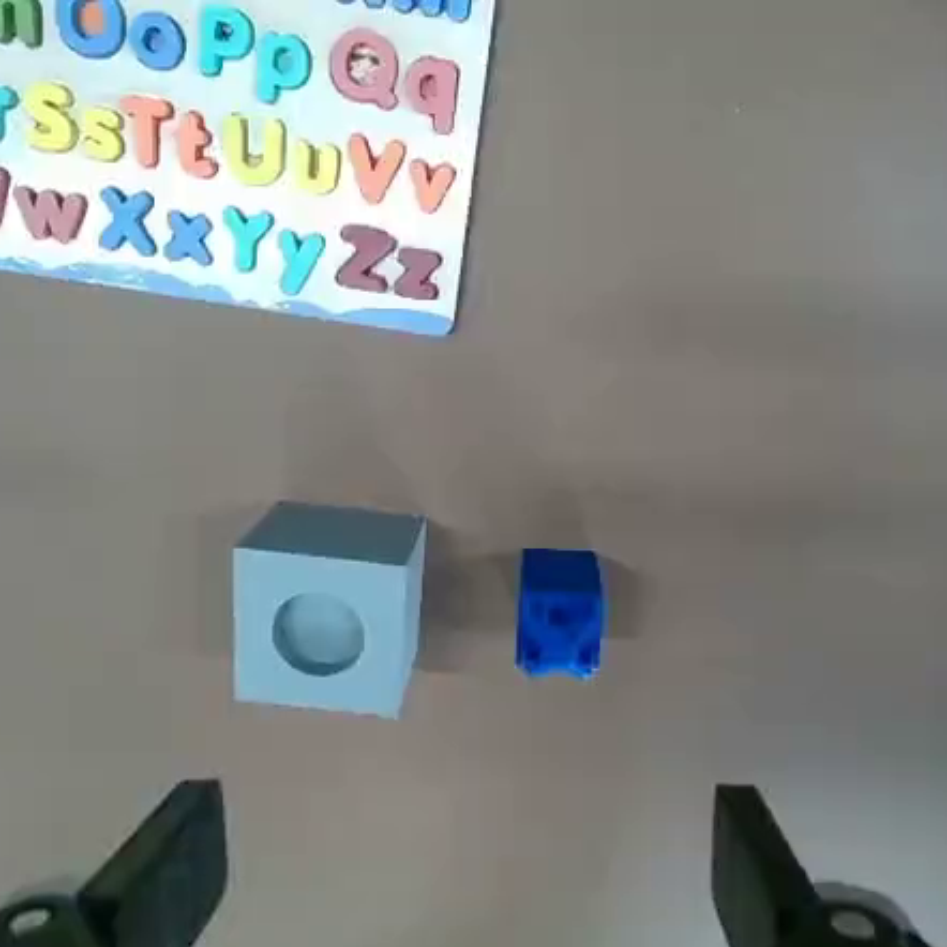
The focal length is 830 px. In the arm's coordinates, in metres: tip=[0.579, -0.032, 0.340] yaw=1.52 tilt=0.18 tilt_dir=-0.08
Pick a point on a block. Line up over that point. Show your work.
Block: at (326, 577)
Going straight down, the gripper lands at: (516, 437)
Error right in the picture ~ -0.097 m
Error up in the picture ~ -0.059 m
Picture right, in the arm's axes = (cos(yaw), sin(yaw)) = (cos(1.52), sin(1.52)) = (0.051, 0.999)
Picture up, in the arm's axes = (-sin(yaw), cos(yaw)) = (-0.999, 0.051)
Move = error right * picture right + error up * picture up = -0.097 * (0.051, 0.999) + (-0.059) * (-0.999, 0.051) = (0.054, -0.100) m
New position = tip + move = (0.579, -0.032) + (0.054, -0.100) = (0.633, -0.132) m
Distance to move = sqrt(0.054**2 + (-0.100)**2) = 0.114 m
Lined up before the move (within 0.02 m)? 0.114 >= 0.02, so no
